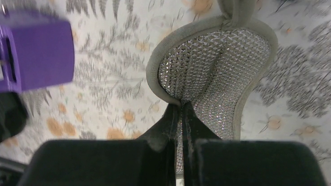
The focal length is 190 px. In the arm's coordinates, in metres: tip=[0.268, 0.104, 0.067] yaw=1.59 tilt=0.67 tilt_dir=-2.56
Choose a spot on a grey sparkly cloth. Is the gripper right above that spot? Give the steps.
Grey sparkly cloth: at (215, 76)
Where the gripper would land: (204, 81)
Error right in the image ≈ 0.029 m
Error up in the image ≈ 0.028 m
Image right, in the arm's axes = (cos(yaw), sin(yaw)) = (cos(1.59), sin(1.59)) = (-0.019, 1.000)
Image up, in the arm's axes = (-sin(yaw), cos(yaw)) = (-1.000, -0.019)
Move = error right × image right + error up × image up = 0.029 × (-0.019, 1.000) + 0.028 × (-1.000, -0.019) = (-0.029, 0.028) m
Goal = tip + move = (0.268, 0.104) + (-0.029, 0.028) = (0.239, 0.132) m
Length of the move = √((-0.029)² + 0.028²) = 0.040 m
Lined up (within 0.02 m)? 0.040 ≥ 0.02, so no
